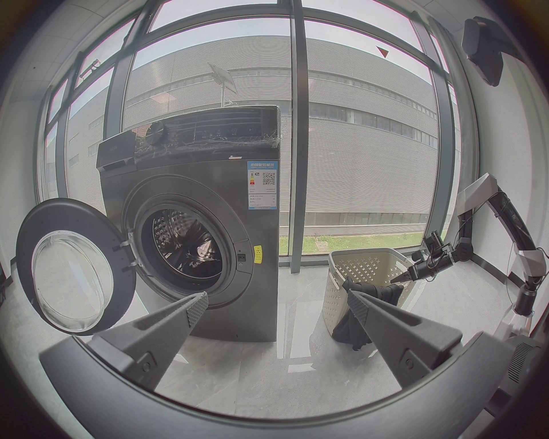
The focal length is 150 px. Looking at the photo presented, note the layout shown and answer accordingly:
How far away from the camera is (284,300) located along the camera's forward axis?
2.617ft

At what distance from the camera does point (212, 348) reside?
1.609 feet

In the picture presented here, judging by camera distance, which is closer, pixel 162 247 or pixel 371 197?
pixel 162 247

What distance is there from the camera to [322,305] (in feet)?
2.454

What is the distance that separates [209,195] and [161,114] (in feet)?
3.536

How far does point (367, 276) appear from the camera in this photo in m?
0.683

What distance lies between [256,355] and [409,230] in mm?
1597

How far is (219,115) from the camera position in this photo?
10.88 inches

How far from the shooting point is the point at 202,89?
0.760 meters

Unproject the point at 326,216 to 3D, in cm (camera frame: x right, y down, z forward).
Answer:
(38.4, -1.9, 104.4)

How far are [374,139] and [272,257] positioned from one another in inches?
42.63

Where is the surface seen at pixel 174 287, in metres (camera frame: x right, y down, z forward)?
(-0.348, 0.241, 0.433)

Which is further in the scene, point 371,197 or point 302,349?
point 371,197

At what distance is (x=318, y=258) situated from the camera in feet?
3.675

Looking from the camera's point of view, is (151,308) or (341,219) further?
(341,219)

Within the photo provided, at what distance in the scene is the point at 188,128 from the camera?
10.92 inches

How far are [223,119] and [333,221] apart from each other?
0.987 metres
